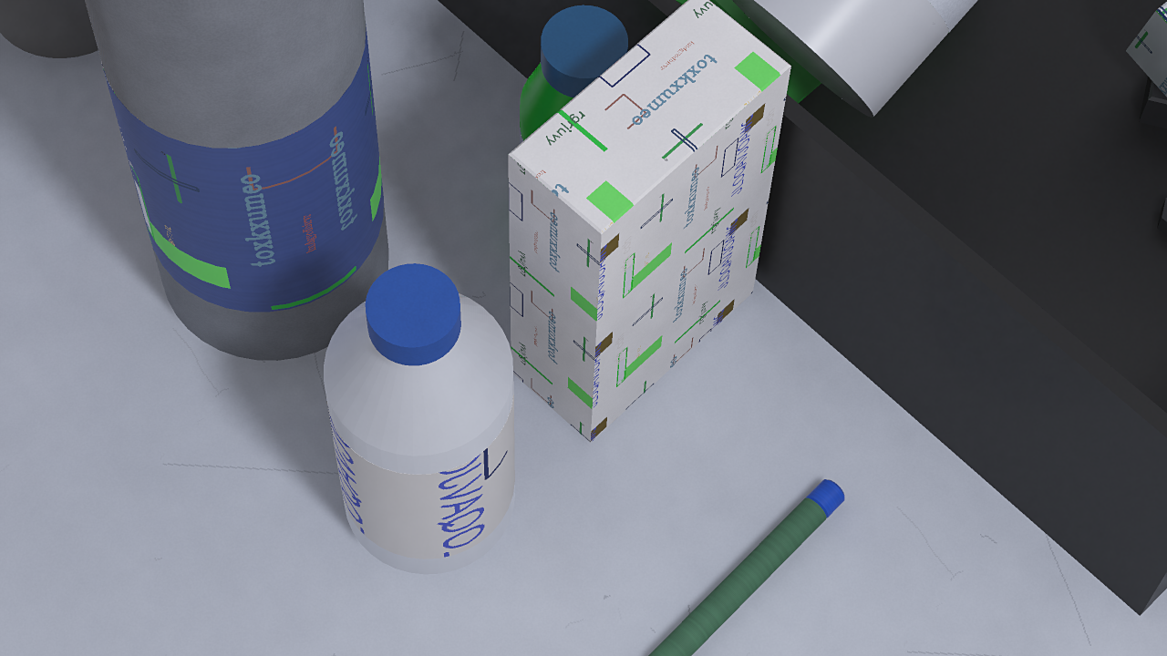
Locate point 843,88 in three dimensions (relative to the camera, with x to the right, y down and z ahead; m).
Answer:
(0.093, -0.085, 0.898)

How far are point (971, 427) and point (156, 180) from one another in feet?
1.000

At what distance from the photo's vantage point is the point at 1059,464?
88.3 cm

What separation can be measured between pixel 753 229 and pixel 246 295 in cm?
18.5

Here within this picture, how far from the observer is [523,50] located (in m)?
0.998

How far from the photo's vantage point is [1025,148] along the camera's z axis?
1.000m

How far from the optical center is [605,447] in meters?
0.940

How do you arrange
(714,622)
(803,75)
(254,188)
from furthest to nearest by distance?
(803,75) → (714,622) → (254,188)

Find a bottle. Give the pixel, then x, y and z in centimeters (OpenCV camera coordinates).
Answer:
(422, 422), at (-5.2, 3.1, 81.6)

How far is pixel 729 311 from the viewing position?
963mm

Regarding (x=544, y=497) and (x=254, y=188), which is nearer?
(x=254, y=188)

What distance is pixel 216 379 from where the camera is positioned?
0.950 metres

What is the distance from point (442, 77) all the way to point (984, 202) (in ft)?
0.725

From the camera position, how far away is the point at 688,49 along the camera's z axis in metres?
0.830

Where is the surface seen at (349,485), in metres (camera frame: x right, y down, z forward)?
(-0.081, 0.055, 0.876)

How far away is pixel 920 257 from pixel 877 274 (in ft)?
0.115

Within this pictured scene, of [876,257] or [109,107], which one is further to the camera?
[109,107]

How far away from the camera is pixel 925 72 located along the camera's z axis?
3.330 feet
